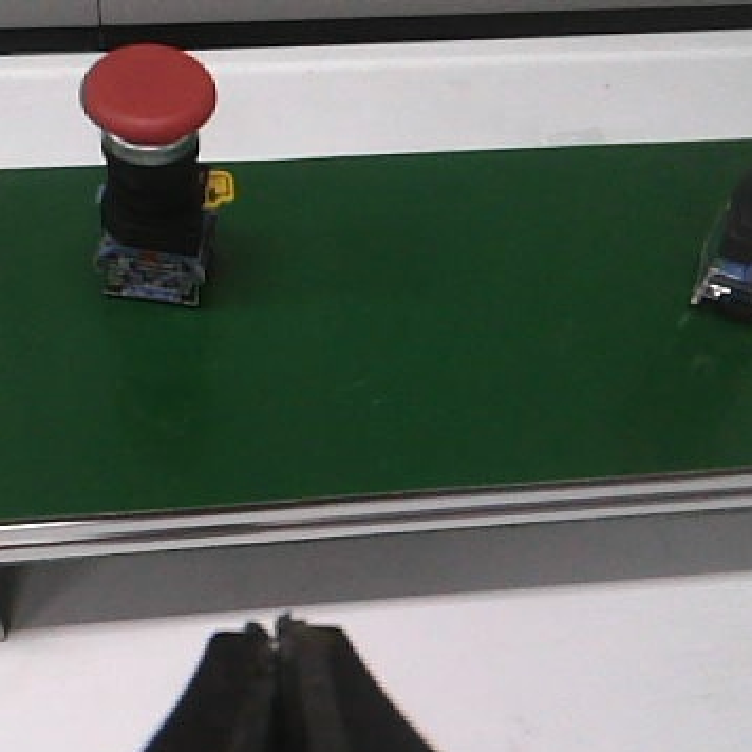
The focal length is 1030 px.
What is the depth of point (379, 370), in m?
0.33
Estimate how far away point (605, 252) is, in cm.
36.4
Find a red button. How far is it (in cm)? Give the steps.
Pixel: (148, 94)
Edges: (81, 95), (214, 95)
Span in the image = 214 - 81 = 133 px
Actual span ≈ 3.7 cm
Distance = focal length · actual span / span in the image = 1030 · 3.7 / 133 = 28.7 cm
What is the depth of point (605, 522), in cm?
38.6
